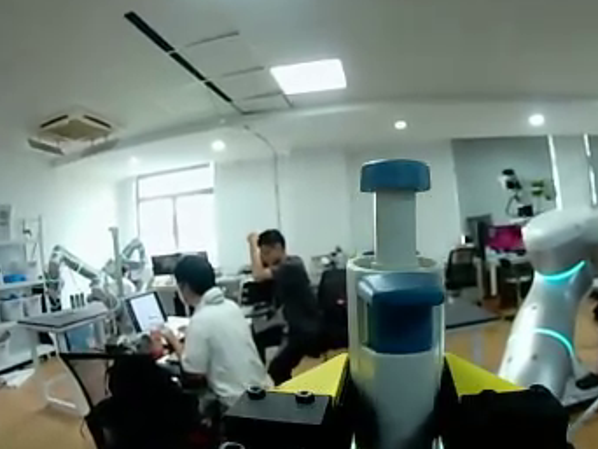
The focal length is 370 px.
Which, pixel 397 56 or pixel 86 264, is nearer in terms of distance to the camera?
pixel 86 264

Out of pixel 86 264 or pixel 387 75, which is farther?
pixel 387 75

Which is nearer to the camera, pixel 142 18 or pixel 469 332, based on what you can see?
pixel 469 332

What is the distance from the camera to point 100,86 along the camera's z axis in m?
2.750

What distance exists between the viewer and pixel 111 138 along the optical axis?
4143 millimetres

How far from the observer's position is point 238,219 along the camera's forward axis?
18.082 feet

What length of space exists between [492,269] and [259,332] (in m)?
3.399

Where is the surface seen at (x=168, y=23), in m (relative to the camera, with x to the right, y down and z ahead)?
(-0.921, -1.256, 2.056)

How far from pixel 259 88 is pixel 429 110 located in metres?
1.900

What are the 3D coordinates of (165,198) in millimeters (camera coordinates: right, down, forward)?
(-2224, -410, 5830)

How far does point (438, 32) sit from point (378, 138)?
8.863 ft

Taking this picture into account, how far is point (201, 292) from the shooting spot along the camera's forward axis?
1958 millimetres

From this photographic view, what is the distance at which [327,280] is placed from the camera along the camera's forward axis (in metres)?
2.918

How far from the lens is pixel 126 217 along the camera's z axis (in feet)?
19.739

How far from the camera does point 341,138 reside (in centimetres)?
494.6

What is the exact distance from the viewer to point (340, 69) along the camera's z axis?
291.5cm

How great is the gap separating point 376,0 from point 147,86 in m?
2.048
